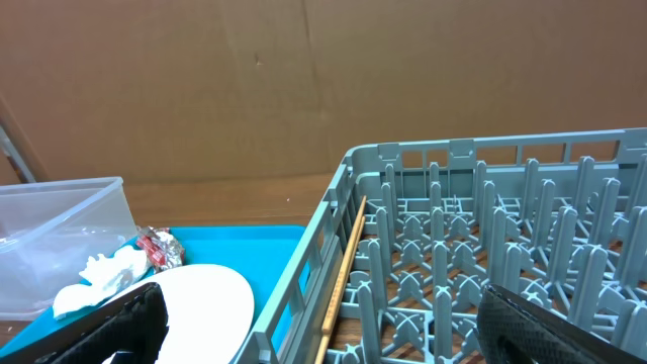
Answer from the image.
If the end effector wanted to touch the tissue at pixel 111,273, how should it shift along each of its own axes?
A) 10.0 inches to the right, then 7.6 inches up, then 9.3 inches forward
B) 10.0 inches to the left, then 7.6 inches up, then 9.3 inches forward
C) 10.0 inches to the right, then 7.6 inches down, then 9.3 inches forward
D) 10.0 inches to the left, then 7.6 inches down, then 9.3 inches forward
D
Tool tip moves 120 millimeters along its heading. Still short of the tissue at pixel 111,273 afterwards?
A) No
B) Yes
B
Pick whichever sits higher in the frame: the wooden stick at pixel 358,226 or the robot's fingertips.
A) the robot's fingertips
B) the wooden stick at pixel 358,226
B
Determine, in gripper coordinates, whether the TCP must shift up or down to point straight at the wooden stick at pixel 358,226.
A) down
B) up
A
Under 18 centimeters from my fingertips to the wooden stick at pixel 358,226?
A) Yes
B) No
B
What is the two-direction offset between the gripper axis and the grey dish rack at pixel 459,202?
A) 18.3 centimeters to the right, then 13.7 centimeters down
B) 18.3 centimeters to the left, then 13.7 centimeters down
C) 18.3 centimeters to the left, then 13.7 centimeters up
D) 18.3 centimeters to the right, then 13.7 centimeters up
A
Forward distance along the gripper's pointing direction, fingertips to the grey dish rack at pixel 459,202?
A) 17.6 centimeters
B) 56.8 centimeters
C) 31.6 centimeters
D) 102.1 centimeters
C
